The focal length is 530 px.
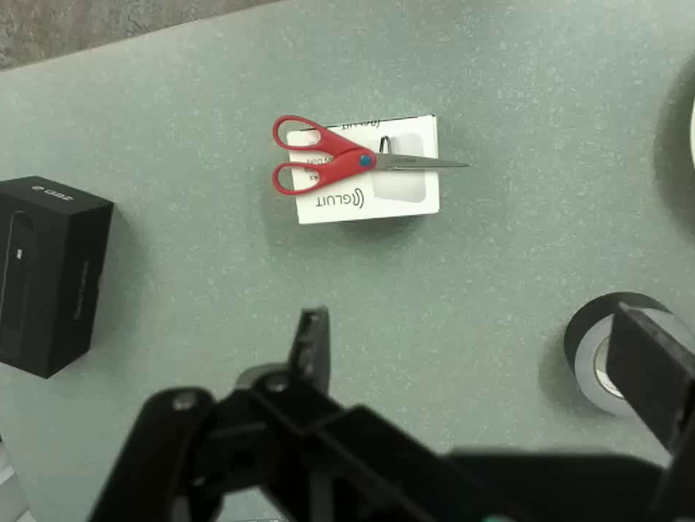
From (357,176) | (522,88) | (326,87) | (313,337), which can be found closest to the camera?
(313,337)

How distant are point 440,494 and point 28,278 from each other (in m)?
0.63

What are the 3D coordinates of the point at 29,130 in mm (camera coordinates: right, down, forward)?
(-370, -152, 632)

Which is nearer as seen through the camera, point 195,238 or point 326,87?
point 326,87

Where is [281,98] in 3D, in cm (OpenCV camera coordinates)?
(-7.0, -17.2, 56.8)

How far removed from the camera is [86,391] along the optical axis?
0.72 metres

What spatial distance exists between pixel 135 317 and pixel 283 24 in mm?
393

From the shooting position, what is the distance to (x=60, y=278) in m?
0.59

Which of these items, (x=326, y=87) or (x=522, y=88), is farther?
(x=326, y=87)

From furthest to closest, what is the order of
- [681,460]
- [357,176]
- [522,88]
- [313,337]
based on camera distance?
[522,88] → [357,176] → [313,337] → [681,460]

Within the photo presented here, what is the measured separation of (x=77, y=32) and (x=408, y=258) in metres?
1.35

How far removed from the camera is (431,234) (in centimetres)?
57.7

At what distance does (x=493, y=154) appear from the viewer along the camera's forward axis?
54.3 cm

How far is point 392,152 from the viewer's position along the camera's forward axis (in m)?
0.47

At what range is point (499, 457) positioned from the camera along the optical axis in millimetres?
95

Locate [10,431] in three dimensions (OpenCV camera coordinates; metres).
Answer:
(-0.472, 0.239, 0.760)

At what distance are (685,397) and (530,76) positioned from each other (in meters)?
0.46

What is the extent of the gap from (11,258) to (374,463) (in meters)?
0.63

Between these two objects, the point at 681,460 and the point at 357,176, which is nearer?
the point at 681,460

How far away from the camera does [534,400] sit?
60.3 cm

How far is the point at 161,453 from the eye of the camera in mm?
94

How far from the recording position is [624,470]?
0.296 feet

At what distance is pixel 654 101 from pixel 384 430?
1.750 ft
